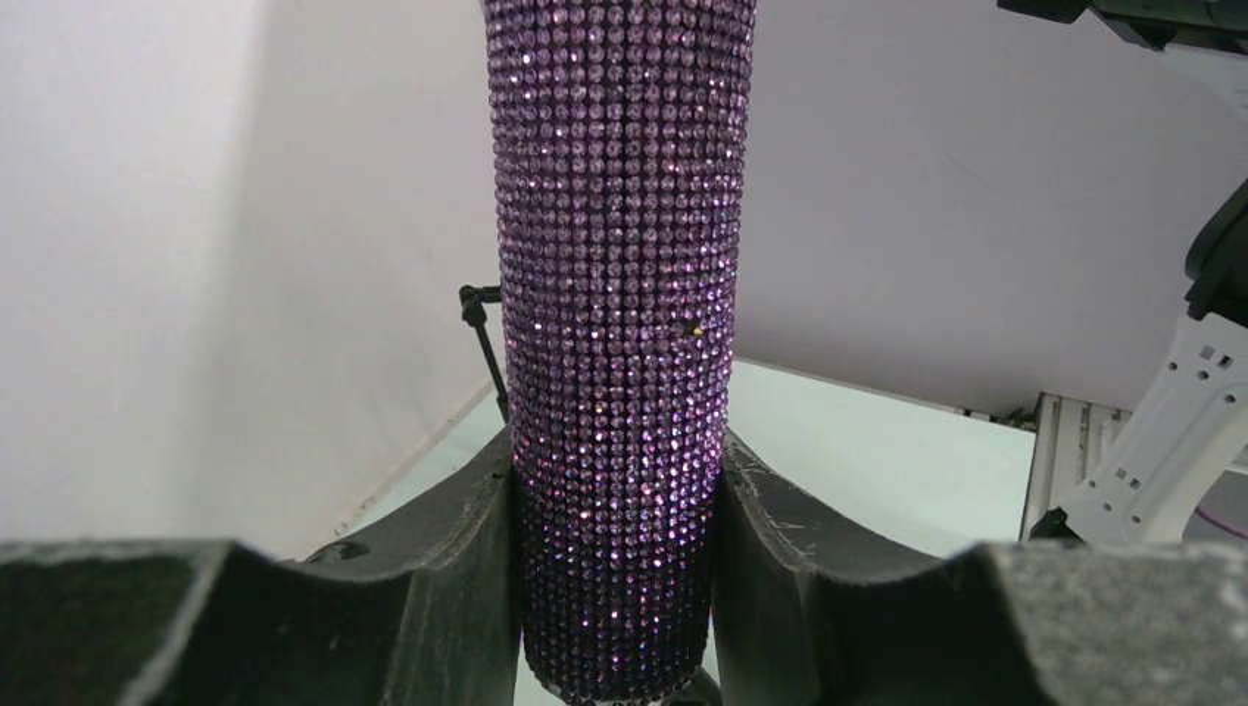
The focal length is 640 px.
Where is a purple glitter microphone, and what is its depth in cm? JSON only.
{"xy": [617, 72], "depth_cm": 8.2}
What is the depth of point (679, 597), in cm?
10.7
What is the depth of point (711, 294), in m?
0.10
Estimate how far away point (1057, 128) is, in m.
0.62
